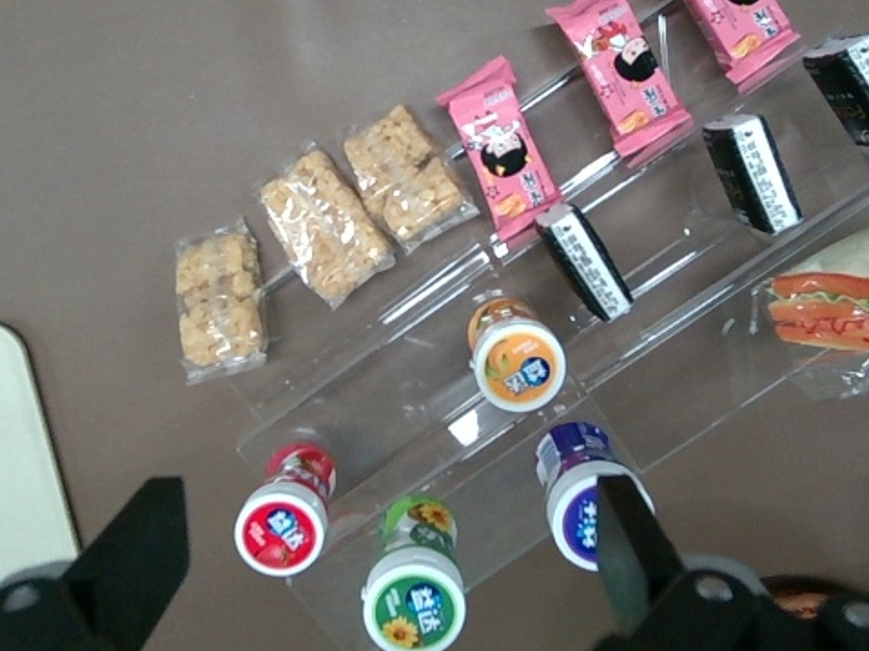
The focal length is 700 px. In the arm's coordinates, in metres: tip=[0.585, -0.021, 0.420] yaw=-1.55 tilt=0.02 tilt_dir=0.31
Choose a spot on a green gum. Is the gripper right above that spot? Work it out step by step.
Green gum: at (418, 590)
Spot straight below the gripper: (436, 252)
Offset right in the image ≈ -0.009 m
Offset up in the image ≈ -0.155 m
Image right, in the arm's axes = (cos(yaw), sin(yaw)) = (cos(-1.55), sin(-1.55)) = (0.021, -1.000)
Image up, in the arm's axes = (-sin(yaw), cos(yaw)) = (1.000, 0.021)
Move = offset right × image right + offset up × image up = -0.009 × (0.021, -1.000) + (-0.155) × (1.000, 0.021) = (-0.155, 0.006) m
New position = tip + move = (0.585, -0.021) + (-0.155, 0.006) = (0.430, -0.015) m
Length of the move = √((-0.155)² + 0.006²) = 0.155 m
Lined up (within 0.02 m)? 0.155 ≥ 0.02, so no
